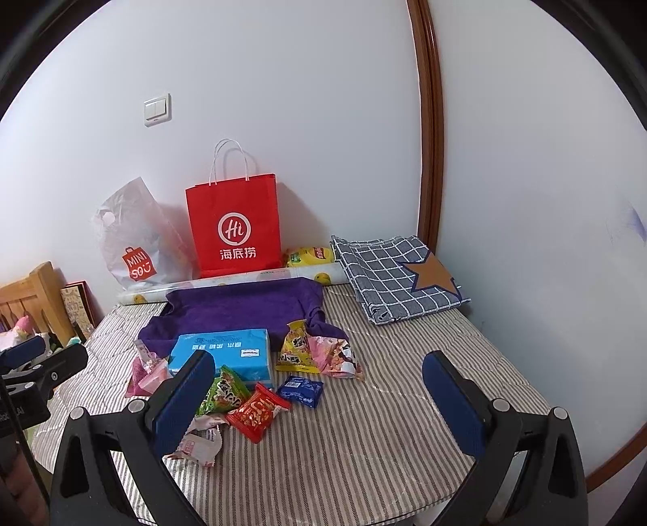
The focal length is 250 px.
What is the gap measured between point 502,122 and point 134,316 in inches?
39.22

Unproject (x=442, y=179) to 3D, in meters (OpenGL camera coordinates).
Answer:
(0.376, 0.311, -0.650)

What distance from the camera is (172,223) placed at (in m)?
0.640

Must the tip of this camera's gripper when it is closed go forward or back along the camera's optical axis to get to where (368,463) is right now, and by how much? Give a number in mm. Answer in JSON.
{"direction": "forward", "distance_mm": 103}

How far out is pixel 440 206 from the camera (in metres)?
0.691

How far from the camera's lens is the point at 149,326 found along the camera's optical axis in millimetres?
406

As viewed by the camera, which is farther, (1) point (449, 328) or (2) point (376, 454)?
(1) point (449, 328)

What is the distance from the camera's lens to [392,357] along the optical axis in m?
0.396

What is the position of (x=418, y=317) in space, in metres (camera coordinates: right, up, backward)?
(0.210, -0.077, -0.494)

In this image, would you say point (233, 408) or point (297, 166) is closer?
point (233, 408)

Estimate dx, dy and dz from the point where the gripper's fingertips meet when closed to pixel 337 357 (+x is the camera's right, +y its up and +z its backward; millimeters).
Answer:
(26, -71, -214)

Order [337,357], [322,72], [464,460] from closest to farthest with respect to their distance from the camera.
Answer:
[464,460]
[337,357]
[322,72]

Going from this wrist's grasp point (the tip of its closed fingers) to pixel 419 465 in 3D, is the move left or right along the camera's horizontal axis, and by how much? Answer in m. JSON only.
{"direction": "right", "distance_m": 0.119}

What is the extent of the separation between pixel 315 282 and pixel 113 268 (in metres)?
0.578

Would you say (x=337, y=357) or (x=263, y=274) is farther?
(x=263, y=274)

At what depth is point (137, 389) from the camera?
0.824 ft

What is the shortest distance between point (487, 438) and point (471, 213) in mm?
654

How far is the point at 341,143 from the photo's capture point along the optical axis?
62.2 centimetres

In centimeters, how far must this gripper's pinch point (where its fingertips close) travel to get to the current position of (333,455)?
20.7

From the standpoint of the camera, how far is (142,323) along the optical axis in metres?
0.481

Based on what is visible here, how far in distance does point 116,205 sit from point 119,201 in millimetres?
11

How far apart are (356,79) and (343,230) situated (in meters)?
0.475

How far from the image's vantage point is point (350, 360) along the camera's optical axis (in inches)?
13.24

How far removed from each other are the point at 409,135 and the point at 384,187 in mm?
192

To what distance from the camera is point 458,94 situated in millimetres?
456

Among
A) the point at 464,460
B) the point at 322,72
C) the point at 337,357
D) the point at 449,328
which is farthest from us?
the point at 322,72

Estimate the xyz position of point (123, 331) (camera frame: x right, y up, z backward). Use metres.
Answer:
(-0.464, -0.121, -0.448)
